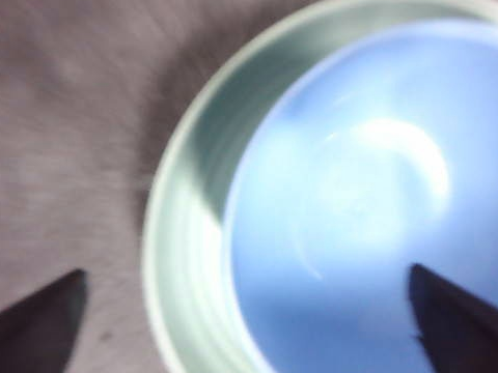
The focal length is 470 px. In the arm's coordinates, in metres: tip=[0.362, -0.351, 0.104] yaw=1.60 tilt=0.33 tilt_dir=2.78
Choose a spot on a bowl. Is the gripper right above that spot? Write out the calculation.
Bowl: pixel (387, 208)
Spot straight below the gripper: (238, 247)
Error right in the image ≈ 0.069 m
Error up in the image ≈ 0.006 m
Image right, in the arm's axes = (cos(yaw), sin(yaw)) = (cos(1.60), sin(1.60)) = (-0.029, 1.000)
Image up, in the arm's axes = (-sin(yaw), cos(yaw)) = (-1.000, -0.029)
Move = error right × image right + error up × image up = 0.069 × (-0.029, 1.000) + 0.006 × (-1.000, -0.029) = (-0.008, 0.069) m
New position = tip + move = (0.362, -0.351) + (-0.008, 0.069) = (0.354, -0.282) m
Distance to move = √((-0.008)² + 0.069²) = 0.069 m
Lined up (within 0.02 m)? 0.069 ≥ 0.02, so no
